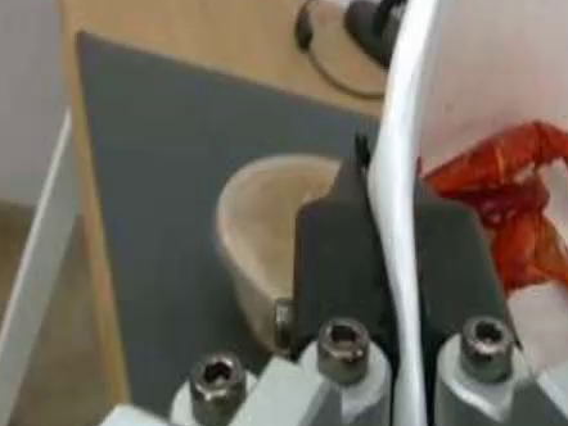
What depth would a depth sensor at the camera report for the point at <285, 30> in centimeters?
86.6 cm.
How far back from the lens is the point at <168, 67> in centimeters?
66.1 cm.
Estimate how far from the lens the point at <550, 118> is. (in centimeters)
20.5 cm.
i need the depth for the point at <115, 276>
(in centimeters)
47.5 cm.
